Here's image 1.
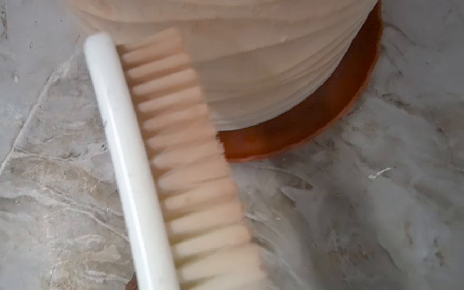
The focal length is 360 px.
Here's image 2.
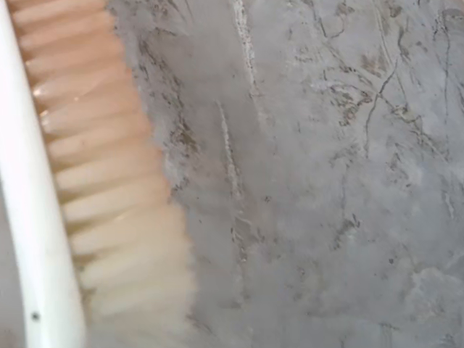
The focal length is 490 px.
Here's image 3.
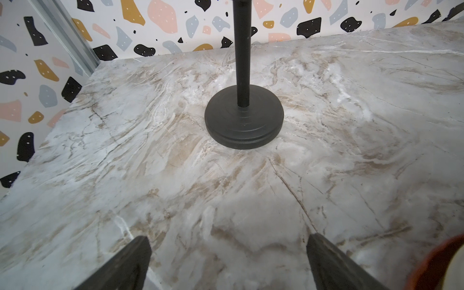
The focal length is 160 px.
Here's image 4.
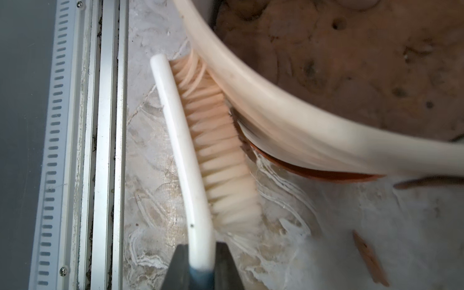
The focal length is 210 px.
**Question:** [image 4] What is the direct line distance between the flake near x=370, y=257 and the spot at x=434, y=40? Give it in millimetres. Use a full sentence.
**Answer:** The spot at x=434, y=40 lies at a distance from the flake near x=370, y=257 of about 175 millimeters.

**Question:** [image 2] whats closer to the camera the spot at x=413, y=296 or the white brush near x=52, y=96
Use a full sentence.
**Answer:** When the spot at x=413, y=296 and the white brush near x=52, y=96 are compared by distance to the camera, the closer is the white brush near x=52, y=96.

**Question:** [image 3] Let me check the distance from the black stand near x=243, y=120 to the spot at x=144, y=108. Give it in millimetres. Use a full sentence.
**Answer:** The 3D distance between the black stand near x=243, y=120 and the spot at x=144, y=108 comes to 172 millimeters.

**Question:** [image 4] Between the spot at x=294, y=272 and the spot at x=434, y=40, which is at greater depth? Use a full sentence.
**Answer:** Between the spot at x=294, y=272 and the spot at x=434, y=40, the one lying at greater depth is the spot at x=294, y=272.

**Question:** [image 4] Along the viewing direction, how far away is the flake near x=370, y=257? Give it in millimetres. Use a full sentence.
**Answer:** Seen from the camera, the flake near x=370, y=257 lies at a depth of 217 millimeters.

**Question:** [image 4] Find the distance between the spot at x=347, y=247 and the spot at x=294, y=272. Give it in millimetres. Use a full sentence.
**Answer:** The spot at x=294, y=272 lies at a distance from the spot at x=347, y=247 of about 56 millimeters.

